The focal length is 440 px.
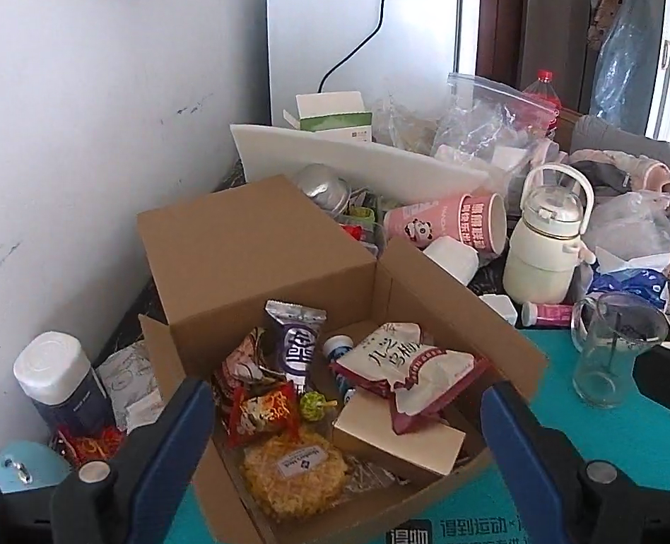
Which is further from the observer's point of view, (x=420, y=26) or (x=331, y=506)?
(x=420, y=26)

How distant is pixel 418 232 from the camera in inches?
24.55

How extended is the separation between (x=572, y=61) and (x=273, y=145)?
2846 mm

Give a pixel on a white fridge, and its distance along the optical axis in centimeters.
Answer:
[367,46], 91.1 centimeters

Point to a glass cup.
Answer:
(611, 357)

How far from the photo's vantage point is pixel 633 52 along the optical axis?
1521 mm

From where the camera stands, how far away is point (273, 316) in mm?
421

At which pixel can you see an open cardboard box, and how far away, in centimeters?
(247, 244), 48.5 centimeters

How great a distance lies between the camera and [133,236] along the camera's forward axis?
0.59m

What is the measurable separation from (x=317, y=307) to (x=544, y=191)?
0.32 metres

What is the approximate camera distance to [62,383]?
1.061ft

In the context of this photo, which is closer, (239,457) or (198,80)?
(239,457)

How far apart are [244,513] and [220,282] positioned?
0.802ft

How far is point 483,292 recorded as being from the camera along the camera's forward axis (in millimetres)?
590

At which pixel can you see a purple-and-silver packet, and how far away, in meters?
[300,340], 0.406 meters

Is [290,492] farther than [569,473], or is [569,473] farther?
[290,492]

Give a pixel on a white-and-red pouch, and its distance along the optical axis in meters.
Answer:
(403,357), 0.332 meters

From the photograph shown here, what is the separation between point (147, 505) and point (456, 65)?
1074mm

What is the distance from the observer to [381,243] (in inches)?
23.33

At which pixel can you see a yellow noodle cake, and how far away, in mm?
(293,470), 323 mm

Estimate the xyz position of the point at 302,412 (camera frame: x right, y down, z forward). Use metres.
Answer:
(-0.029, 0.124, 0.369)

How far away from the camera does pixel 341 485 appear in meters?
0.32

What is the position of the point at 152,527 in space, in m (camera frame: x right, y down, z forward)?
(-0.036, 0.050, 0.069)
